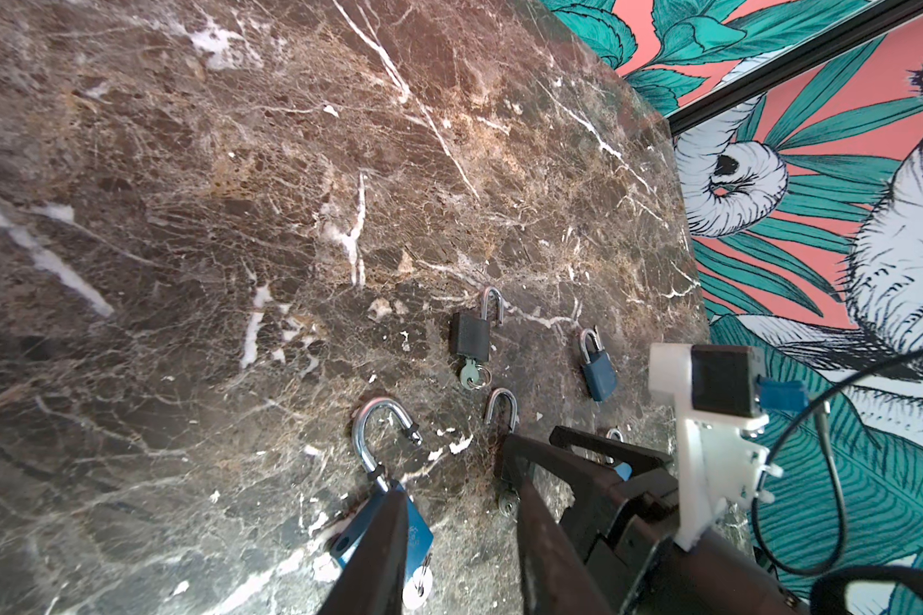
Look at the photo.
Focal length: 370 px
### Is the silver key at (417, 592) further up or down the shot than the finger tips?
Down.

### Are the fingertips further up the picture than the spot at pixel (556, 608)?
Yep.

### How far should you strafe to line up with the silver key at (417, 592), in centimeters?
Left 2.1 centimeters.

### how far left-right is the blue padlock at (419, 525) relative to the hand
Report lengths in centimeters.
Left 1.9 centimeters.

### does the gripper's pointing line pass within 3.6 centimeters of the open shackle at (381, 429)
Nope.

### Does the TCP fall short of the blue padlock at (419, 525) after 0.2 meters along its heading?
Nope.

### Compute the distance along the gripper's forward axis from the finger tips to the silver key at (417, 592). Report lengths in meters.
0.056 meters.

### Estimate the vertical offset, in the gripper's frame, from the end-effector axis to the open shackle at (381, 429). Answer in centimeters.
Down 7.6 centimeters.

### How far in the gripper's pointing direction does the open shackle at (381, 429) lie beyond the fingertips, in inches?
4.0 inches.

